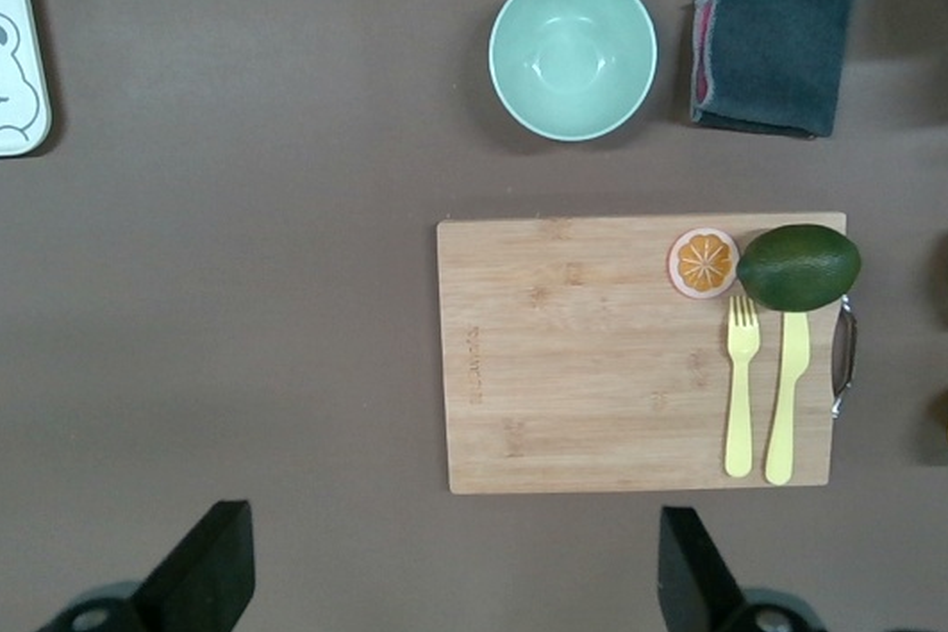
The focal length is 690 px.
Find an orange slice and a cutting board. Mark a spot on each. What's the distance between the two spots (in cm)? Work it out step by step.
Orange slice: at (704, 257), depth ≈ 55.2 cm
Cutting board: at (588, 374), depth ≈ 57.7 cm
Offset across the image ≈ 13.2 cm
Depth offset = 57.7 - 55.2 = 2.5 cm
Total distance = sqrt(offset across the image^2 + depth offset^2) = sqrt(13.2^2 + 2.5^2) = 13.4 cm
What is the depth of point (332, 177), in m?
0.564
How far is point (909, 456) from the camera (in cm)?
59.8
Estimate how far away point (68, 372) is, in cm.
59.8
